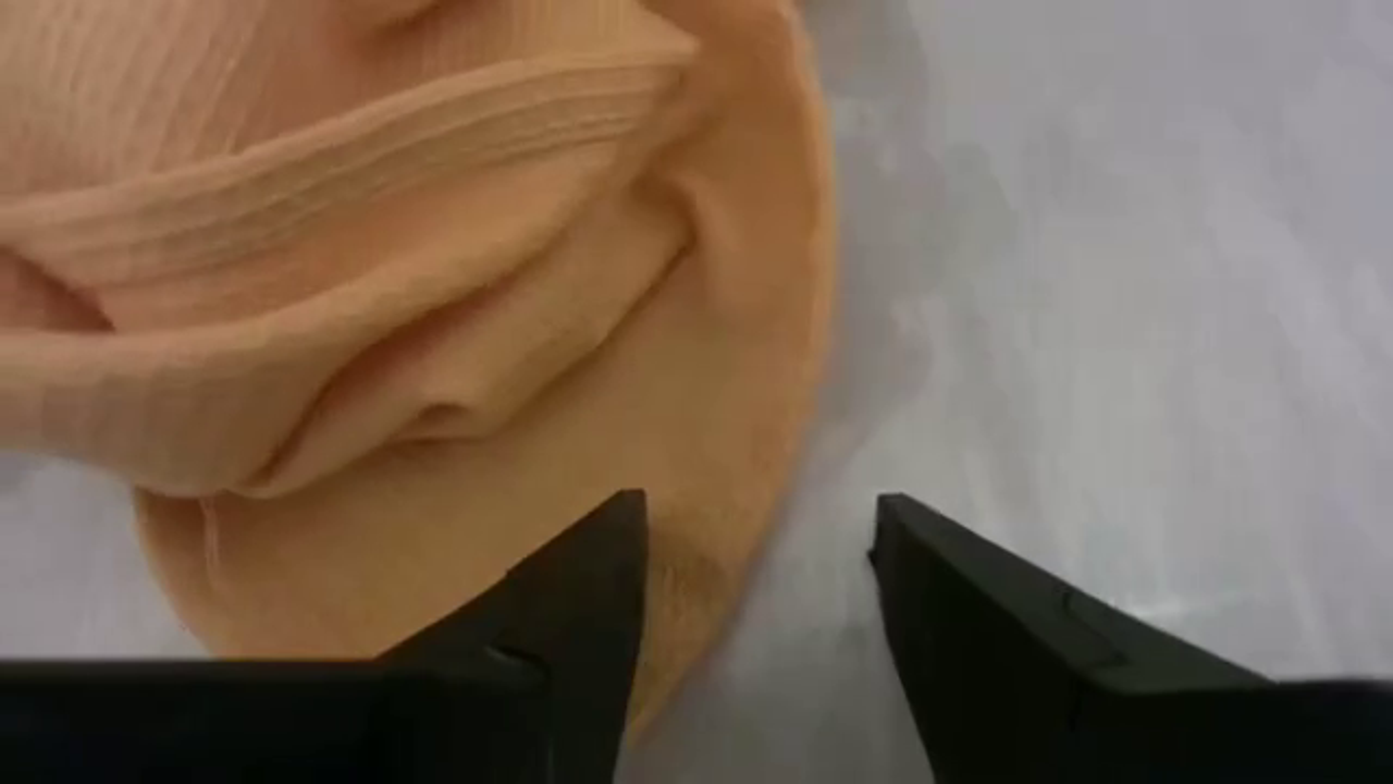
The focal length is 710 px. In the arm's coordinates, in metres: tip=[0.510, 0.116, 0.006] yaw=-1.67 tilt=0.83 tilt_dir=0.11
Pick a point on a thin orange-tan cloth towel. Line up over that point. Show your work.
Thin orange-tan cloth towel: pixel (418, 231)
Going straight down, the gripper lands at: (769, 517)
Gap right in the image ~ -0.036 m
Gap up in the image ~ 0.026 m
Image right, in the arm's axes = (cos(yaw), sin(yaw)) = (cos(-1.67), sin(-1.67)) = (-0.099, -0.995)
Image up, in the arm's axes = (-sin(yaw), cos(yaw)) = (0.995, -0.099)
Move = gap right * image right + gap up * image up = -0.036 * (-0.099, -0.995) + 0.026 * (0.995, -0.099) = (0.029, 0.033) m
New position = tip + move = (0.510, 0.116) + (0.029, 0.033) = (0.539, 0.149) m
Distance to move = sqrt(0.029**2 + 0.033**2) = 0.044 m
Lined up before moving (within 0.02 m)? 0.044 >= 0.02, so no
